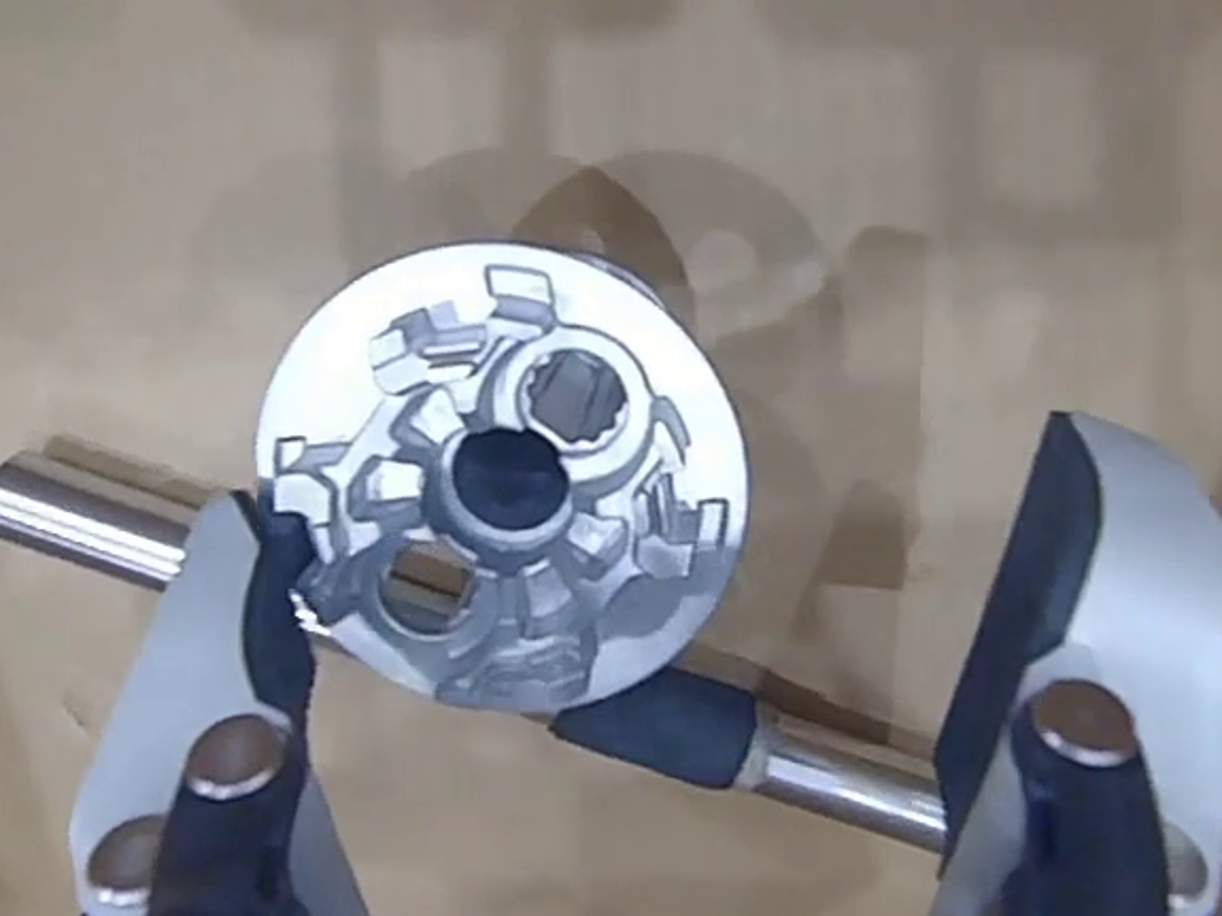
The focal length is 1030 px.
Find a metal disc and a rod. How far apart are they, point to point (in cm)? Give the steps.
Metal disc: pixel (502, 494), depth: about 12.6 cm
Rod: pixel (825, 776), depth: about 18.3 cm
Gap in the image plane: about 7.1 cm
Depth gap = 18.3 - 12.6 = 5.7 cm
Distance = sqrt(gap in the image plane^2 + depth gap^2) = sqrt(7.1^2 + 5.7^2) = 9.1 cm
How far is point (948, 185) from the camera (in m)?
0.160
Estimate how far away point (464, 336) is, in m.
0.116
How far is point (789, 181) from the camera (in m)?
0.160
